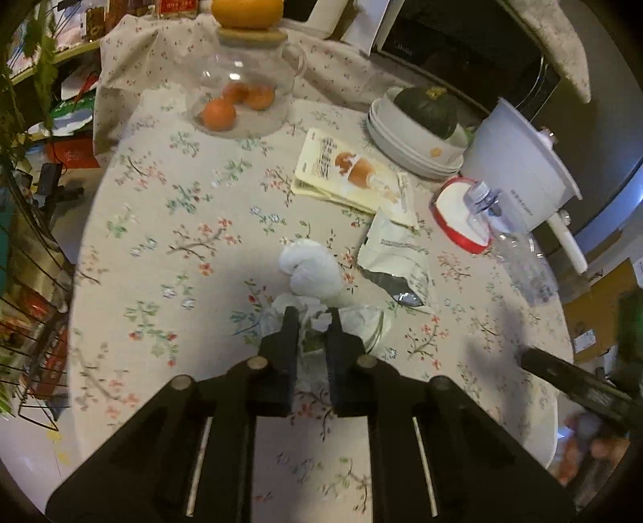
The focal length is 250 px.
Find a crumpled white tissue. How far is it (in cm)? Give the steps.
Position in the image: (308, 273)
Edges: (296, 240), (326, 299)
Apparent size = sqrt((326 - 296)^2 + (299 - 240)^2) = 66 px
Actual size: about 4.7 cm
Distance = focal length * actual size / apparent size = 250 * 4.7 / 66 = 17.8 cm
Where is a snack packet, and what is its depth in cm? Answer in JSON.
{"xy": [349, 172], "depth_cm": 24.9}
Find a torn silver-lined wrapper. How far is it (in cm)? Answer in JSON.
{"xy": [396, 262], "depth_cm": 20.3}
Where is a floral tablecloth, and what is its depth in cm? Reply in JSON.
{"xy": [181, 250], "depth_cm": 17.3}
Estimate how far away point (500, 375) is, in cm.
20.0
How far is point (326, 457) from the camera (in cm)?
12.8
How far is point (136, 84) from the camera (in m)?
0.292
